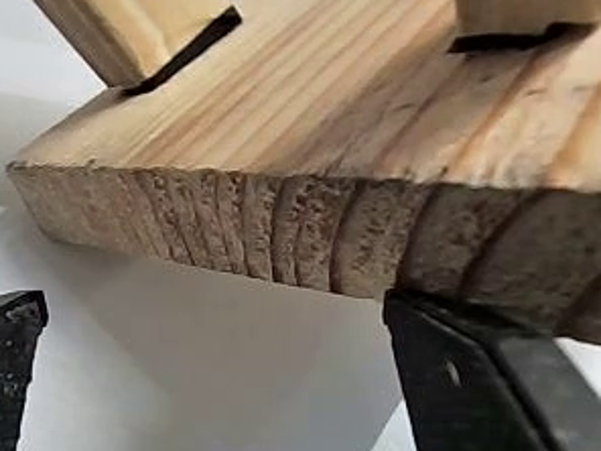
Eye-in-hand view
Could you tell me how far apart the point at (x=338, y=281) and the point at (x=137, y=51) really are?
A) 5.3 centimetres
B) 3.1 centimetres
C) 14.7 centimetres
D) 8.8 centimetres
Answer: D
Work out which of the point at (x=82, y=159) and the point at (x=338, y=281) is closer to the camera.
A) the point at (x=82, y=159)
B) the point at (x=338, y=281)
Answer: B
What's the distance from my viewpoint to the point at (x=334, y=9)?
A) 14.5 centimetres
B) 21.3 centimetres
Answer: A
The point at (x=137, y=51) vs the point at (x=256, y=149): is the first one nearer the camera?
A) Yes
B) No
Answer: B
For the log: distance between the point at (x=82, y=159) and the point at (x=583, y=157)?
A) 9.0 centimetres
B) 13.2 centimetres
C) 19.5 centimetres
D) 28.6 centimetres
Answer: A
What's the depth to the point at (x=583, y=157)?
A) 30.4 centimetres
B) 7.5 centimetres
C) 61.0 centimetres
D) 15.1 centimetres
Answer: B
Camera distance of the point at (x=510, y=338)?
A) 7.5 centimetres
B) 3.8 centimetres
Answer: A
